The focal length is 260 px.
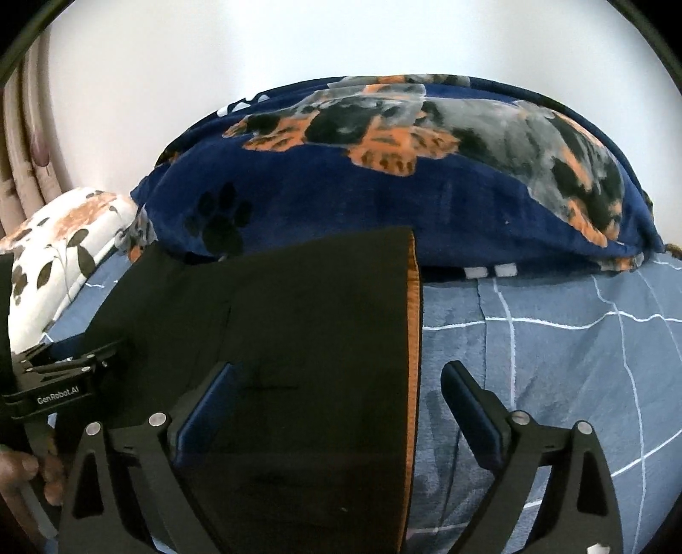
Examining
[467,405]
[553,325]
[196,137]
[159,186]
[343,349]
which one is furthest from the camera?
[196,137]

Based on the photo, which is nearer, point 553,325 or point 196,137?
point 553,325

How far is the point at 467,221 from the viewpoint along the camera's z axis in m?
0.166

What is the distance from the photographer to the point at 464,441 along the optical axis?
0.107 m

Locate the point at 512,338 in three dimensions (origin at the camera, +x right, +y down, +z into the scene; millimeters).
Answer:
(114, 33, 145)

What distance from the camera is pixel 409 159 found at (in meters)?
0.166

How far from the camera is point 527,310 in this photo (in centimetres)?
15.7

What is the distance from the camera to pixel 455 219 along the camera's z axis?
16.7 cm

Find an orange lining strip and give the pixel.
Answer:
(412, 341)

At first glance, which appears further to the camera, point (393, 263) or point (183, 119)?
point (183, 119)

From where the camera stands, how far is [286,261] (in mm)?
153

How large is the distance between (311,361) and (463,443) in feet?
0.294

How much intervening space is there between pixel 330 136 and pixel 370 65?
186mm

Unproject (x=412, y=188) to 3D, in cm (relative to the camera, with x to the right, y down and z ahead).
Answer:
(5.0, -7.0, 16.8)

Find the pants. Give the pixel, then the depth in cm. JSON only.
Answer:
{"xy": [307, 333], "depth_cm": 11.7}

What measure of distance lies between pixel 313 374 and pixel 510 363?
4.75 inches

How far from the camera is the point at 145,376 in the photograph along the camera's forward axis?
14.4 centimetres

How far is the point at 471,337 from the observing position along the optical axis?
15.3 centimetres

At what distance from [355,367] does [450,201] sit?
132mm
